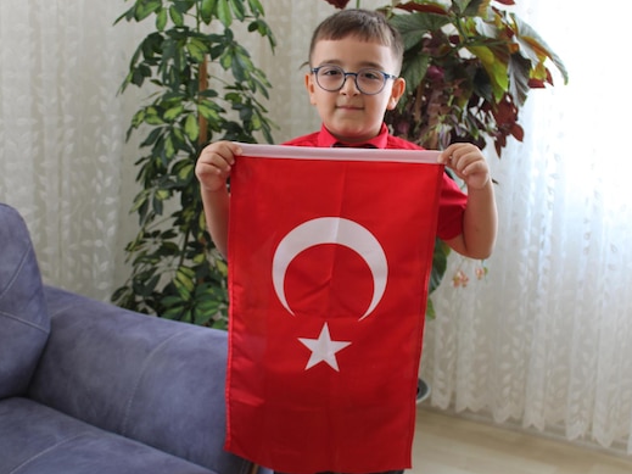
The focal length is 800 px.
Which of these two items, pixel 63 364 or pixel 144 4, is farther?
pixel 144 4

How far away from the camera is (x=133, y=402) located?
1.74 metres

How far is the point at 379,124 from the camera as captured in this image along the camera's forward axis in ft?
4.85

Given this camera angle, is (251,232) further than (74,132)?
No

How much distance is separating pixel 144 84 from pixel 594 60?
1.50 meters

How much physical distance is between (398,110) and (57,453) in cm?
134

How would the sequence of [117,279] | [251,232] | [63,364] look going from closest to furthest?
[251,232] < [63,364] < [117,279]

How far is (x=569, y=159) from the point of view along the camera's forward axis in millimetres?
2572

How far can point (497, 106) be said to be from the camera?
7.42 ft

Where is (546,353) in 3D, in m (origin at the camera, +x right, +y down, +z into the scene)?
(0.77, 0.39, 2.69)

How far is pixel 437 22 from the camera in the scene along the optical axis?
86.2 inches

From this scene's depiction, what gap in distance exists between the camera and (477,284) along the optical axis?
9.10ft

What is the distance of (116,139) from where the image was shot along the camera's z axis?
2.69m

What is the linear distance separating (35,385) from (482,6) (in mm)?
1498

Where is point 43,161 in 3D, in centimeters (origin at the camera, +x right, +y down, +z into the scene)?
(-86, -24, 250)

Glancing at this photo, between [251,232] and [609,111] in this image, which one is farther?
[609,111]

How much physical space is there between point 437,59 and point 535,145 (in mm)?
553

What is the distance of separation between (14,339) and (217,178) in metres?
0.79

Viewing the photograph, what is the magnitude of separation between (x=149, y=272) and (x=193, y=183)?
35 centimetres

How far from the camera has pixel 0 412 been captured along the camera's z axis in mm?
1776

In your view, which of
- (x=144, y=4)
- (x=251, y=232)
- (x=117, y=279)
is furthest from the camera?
(x=117, y=279)

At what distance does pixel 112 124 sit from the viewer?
2670mm

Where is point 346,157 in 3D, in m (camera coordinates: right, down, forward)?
(0.05, -0.13, 1.36)
